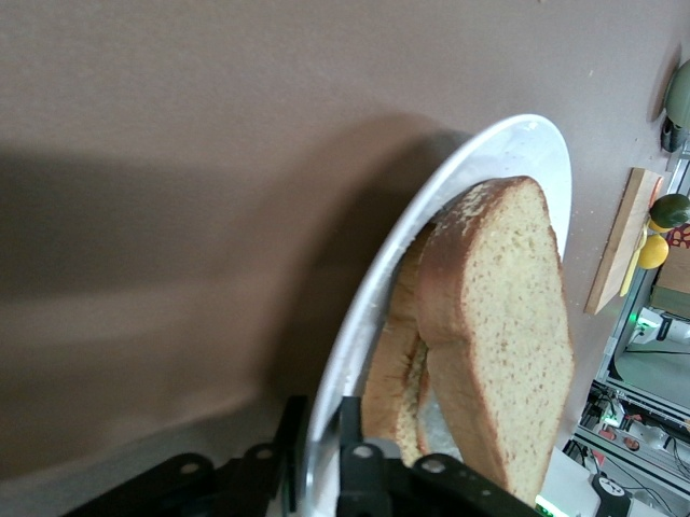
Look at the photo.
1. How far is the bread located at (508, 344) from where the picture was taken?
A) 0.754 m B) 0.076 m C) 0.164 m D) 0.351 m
C
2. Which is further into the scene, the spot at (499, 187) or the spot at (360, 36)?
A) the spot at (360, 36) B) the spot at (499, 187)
B
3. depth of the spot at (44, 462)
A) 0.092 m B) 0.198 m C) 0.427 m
A
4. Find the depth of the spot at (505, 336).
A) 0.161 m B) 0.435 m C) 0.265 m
A
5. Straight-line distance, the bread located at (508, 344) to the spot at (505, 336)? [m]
0.005 m
